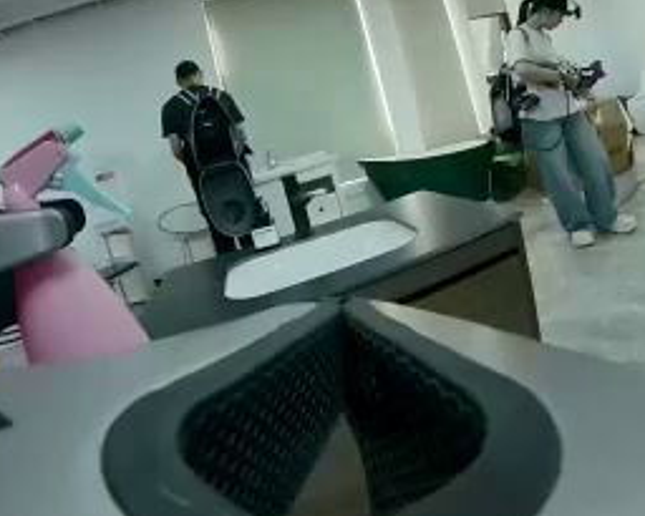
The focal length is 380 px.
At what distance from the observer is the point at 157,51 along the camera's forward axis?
302.2 cm

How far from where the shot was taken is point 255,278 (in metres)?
0.92

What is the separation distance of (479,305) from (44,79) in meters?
4.00

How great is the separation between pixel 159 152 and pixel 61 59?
1.35m

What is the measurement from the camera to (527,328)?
86.1cm

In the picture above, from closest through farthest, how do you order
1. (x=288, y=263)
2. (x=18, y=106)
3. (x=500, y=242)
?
(x=500, y=242) → (x=288, y=263) → (x=18, y=106)

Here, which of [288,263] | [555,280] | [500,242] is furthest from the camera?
[555,280]

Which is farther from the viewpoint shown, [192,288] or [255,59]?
[255,59]

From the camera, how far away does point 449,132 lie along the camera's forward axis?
151.78 inches

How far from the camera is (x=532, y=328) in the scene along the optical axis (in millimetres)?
869

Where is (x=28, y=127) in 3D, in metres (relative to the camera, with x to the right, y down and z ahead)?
(-2.820, -1.014, 3.003)

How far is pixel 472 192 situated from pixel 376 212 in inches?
95.48

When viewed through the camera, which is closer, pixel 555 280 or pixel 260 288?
pixel 260 288

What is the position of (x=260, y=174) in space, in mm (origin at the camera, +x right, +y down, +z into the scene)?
(-534, -689, 3215)

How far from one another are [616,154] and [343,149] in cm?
250.5

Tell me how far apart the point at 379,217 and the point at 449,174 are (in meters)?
2.29

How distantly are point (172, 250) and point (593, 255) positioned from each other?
331.7 centimetres

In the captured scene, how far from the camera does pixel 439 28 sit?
11.515 ft

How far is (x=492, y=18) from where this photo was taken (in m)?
3.69

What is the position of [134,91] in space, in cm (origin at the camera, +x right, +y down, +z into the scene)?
(-177.7, -141.9, 309.6)

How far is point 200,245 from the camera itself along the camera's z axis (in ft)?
11.71

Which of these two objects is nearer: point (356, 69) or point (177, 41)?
point (177, 41)

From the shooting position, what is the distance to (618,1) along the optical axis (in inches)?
126.74
